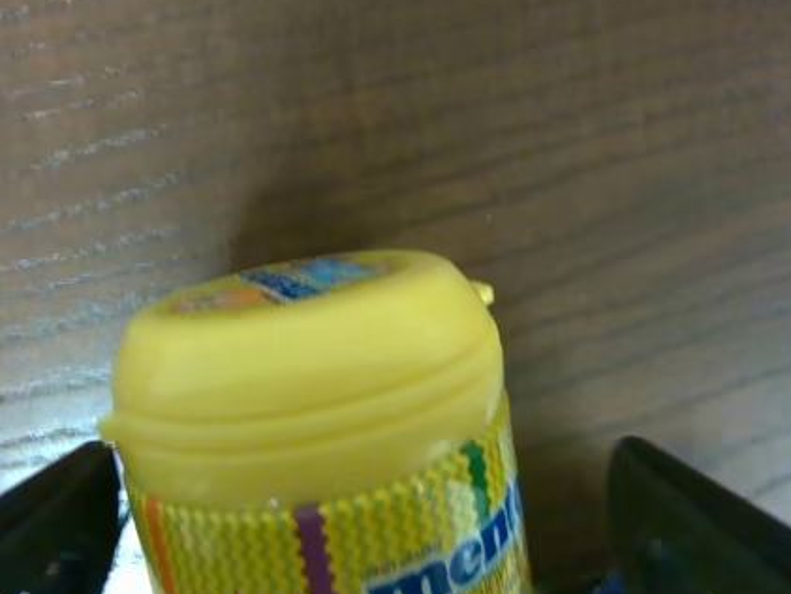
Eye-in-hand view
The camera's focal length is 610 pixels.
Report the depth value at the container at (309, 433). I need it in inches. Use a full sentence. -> In this image, the depth of the container is roughly 2.8 inches.
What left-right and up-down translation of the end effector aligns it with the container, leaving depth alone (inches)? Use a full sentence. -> To face the container head-on, the hand should translate 0.2 inches left and 1.0 inches up.
